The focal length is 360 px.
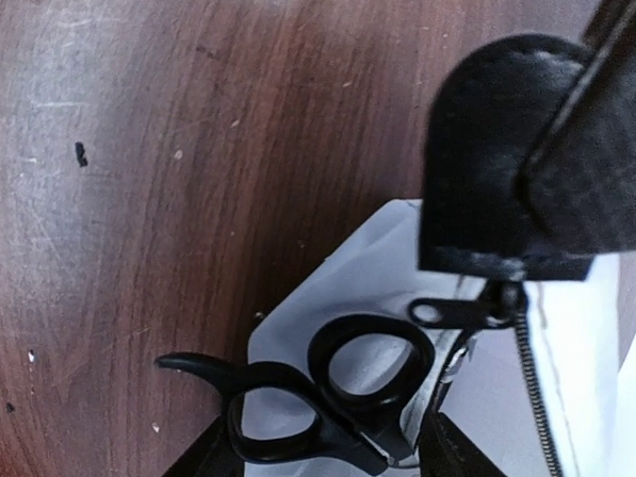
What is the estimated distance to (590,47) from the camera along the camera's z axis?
33 millimetres

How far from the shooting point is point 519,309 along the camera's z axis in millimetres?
52

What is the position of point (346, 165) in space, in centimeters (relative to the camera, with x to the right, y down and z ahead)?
(1.0, -2.6, 12.5)

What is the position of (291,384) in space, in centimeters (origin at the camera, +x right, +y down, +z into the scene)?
(-0.7, 3.6, 8.3)

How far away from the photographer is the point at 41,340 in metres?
0.095

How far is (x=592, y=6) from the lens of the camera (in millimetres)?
168

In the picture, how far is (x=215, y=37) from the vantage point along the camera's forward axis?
3.82 inches

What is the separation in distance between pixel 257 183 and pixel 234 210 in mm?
11

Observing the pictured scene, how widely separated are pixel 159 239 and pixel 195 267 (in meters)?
0.015

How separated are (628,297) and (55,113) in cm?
49.2

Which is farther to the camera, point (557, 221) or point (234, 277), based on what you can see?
point (234, 277)

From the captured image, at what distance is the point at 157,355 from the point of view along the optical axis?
11.4cm

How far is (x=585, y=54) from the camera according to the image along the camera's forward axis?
3.3cm

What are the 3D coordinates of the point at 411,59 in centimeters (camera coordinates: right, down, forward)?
(3.6, -6.9, 12.5)

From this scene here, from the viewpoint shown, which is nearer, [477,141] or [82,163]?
[477,141]

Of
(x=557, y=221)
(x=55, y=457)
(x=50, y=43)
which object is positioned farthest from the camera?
(x=55, y=457)

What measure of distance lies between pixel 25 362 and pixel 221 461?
83 millimetres

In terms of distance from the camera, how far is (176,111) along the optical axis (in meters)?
0.099

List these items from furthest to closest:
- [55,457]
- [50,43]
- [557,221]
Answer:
[55,457] > [50,43] > [557,221]

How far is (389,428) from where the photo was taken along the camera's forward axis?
0.085 meters

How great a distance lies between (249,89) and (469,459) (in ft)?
0.384

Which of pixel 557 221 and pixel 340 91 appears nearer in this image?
pixel 557 221

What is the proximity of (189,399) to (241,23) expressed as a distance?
134mm
